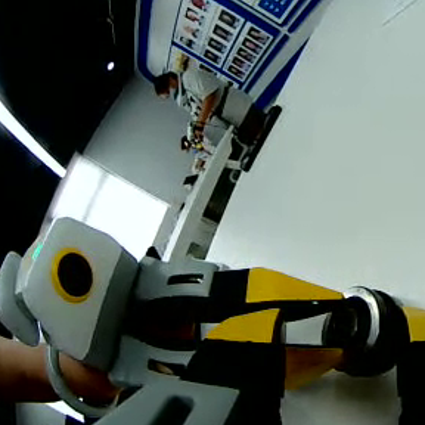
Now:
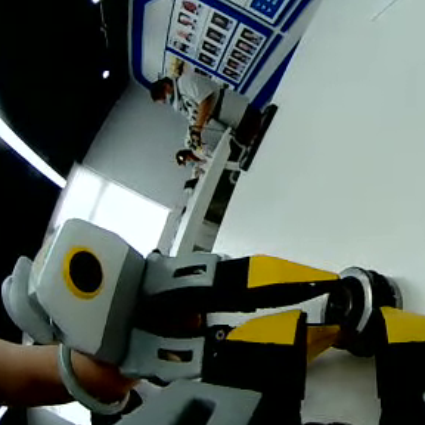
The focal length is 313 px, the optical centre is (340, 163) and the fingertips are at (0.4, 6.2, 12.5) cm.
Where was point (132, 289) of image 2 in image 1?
[123, 295]
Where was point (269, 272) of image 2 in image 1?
[269, 287]
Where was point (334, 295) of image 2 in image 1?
[337, 315]
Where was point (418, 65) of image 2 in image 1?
out of view
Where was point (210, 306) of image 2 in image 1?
[204, 317]
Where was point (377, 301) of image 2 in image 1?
[385, 322]
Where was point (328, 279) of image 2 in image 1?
[332, 298]
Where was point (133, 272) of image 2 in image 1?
[125, 276]
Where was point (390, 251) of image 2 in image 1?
[392, 265]
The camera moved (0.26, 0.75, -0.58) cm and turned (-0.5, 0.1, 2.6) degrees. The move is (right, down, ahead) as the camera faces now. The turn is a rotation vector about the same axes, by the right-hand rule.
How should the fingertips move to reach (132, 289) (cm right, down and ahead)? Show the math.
In image 1: (123, 295)
Lens distortion: too large to triangulate
Depth ≈ 13.7 cm
Right of the camera ≈ -11.8 cm
Down from the camera ≈ 7.2 cm
From the fingertips = (right, down, depth) − fingertips = (-11.8, 7.2, 13.7) − (0.4, 6.2, 12.5) = (-12.2, 1.0, 1.2) cm
Between the fingers? no
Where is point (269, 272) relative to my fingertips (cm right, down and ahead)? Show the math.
In image 1: (269, 287)
Lens distortion: too large to triangulate
Depth ≈ 14.5 cm
Right of the camera ≈ -3.5 cm
Down from the camera ≈ 5.4 cm
From the fingertips = (right, down, depth) − fingertips = (-3.5, 5.4, 14.5) − (0.4, 6.2, 12.5) = (-3.9, -0.8, 2.0) cm
Between the fingers? no
